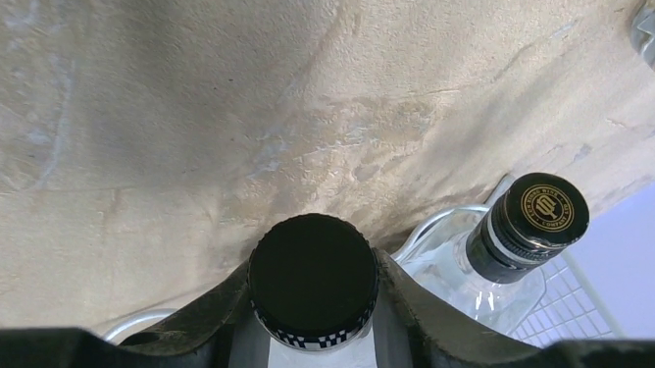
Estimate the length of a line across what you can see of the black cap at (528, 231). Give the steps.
True size ~ 2.8 cm
Edge pixels: (503, 196), (547, 259)
Size in the image = sqrt((547 - 503)**2 + (259 - 196)**2) = 77 px
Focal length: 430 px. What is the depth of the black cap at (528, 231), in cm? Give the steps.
Depth = focal length * true size / size in the image = 430 * 2.8 / 77 = 15.6 cm
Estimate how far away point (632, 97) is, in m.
0.226
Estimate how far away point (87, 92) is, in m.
0.098
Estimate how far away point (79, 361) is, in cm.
3.7
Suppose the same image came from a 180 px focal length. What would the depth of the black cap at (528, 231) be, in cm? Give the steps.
Depth = focal length * true size / size in the image = 180 * 2.8 / 77 = 6.5 cm
